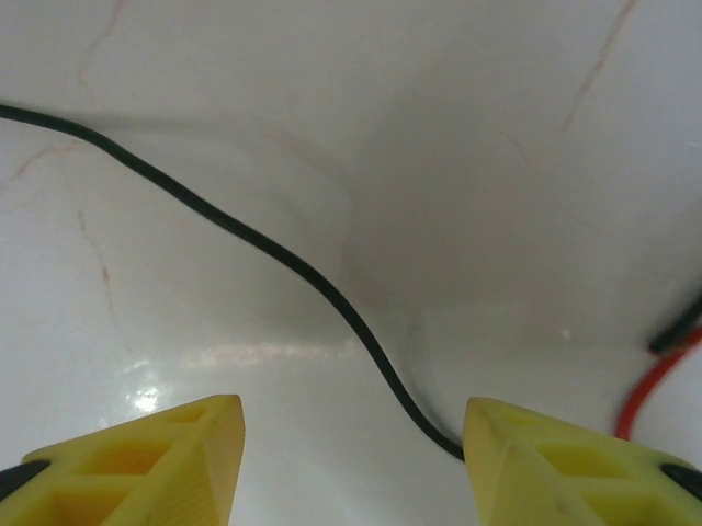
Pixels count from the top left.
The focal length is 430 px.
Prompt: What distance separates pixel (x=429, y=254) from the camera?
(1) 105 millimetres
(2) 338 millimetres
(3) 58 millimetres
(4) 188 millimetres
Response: 1

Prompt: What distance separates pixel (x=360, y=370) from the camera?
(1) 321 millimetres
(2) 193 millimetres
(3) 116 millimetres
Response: 3

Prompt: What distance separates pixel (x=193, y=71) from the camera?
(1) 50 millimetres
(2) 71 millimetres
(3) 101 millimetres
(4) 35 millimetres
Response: 3

